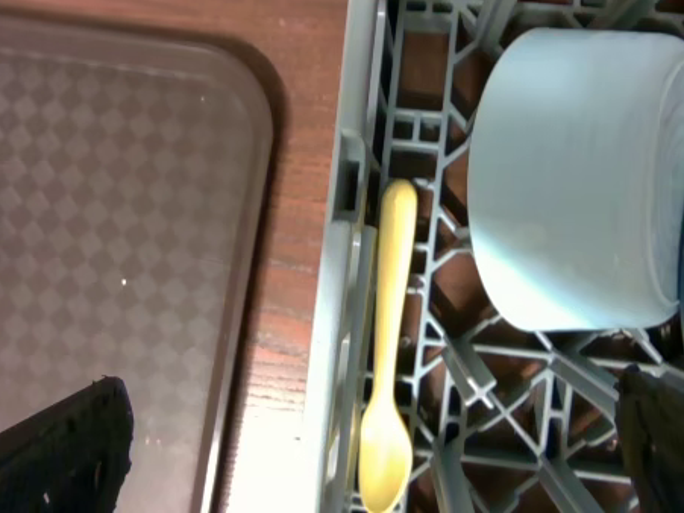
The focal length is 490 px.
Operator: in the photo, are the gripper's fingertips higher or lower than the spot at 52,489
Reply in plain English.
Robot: The gripper's fingertips are higher in the photo.
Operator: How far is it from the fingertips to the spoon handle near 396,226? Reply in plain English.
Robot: Straight-line range from the fingertips to the spoon handle near 396,226: 14.9 cm.
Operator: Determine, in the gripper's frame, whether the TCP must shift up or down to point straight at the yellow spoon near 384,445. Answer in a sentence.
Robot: In the gripper's frame, pointing straight at the yellow spoon near 384,445 requires the gripper to move down.
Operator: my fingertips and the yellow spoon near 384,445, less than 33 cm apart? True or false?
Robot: True.
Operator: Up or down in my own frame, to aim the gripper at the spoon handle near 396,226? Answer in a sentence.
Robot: For pointing at the spoon handle near 396,226, the required vertical shift in the end effector's frame is down.
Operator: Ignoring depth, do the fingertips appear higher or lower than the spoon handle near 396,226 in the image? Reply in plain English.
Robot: The fingertips are lower in the image.
